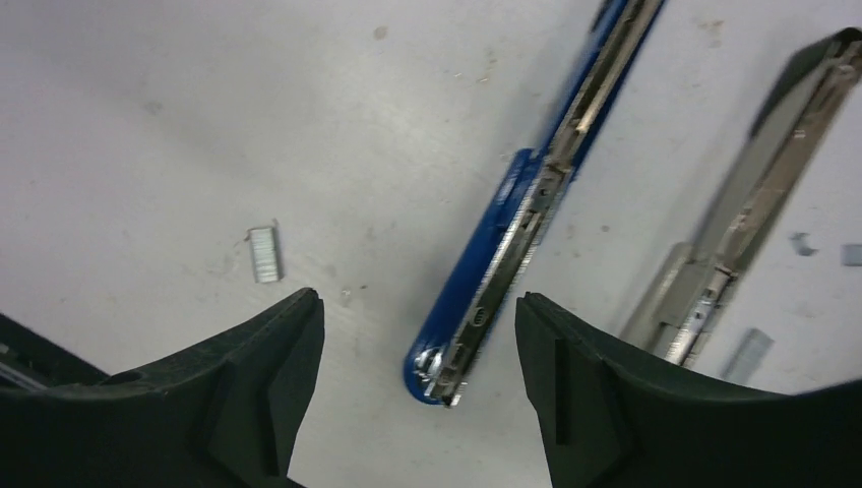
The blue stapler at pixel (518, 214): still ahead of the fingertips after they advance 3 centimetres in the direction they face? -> yep
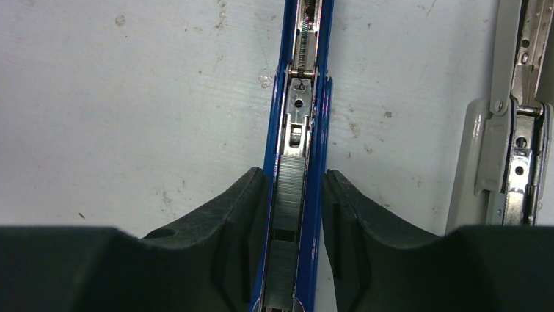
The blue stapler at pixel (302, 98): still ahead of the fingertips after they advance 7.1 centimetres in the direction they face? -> nope
